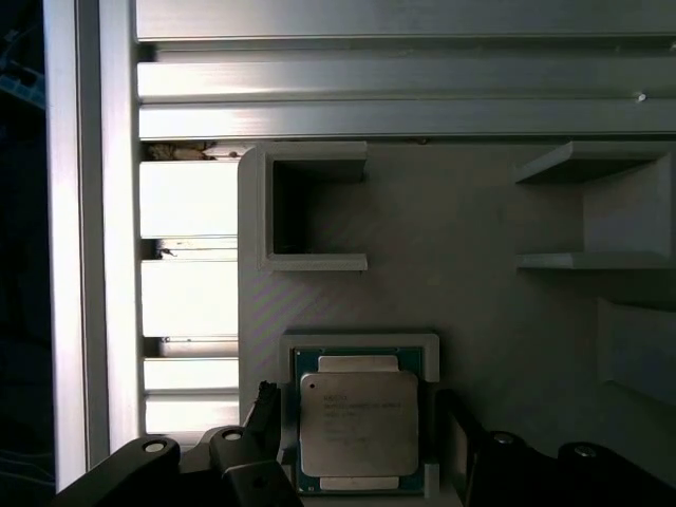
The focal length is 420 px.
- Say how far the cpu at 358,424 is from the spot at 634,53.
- 18.1cm.
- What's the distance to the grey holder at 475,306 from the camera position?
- 16.1cm.
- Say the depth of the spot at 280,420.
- 14.7cm.
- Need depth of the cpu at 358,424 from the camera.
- 14.7cm.
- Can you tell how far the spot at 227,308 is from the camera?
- 16.9cm.
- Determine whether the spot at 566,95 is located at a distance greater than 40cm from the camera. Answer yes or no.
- No.
